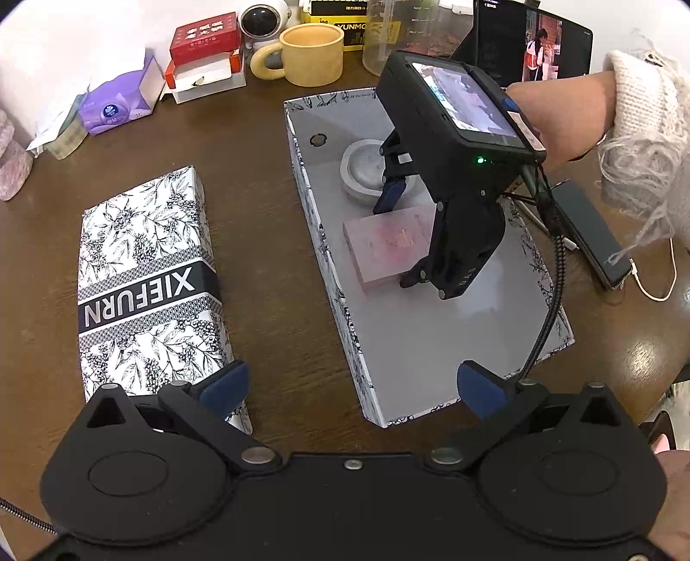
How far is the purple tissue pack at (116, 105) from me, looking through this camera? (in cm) 32.6 cm
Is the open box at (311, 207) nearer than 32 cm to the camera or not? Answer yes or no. Yes
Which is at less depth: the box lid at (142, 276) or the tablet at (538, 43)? The box lid
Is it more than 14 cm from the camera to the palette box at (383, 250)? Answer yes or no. Yes
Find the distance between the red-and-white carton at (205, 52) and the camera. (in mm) 328 mm
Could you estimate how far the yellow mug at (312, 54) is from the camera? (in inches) 13.5 in
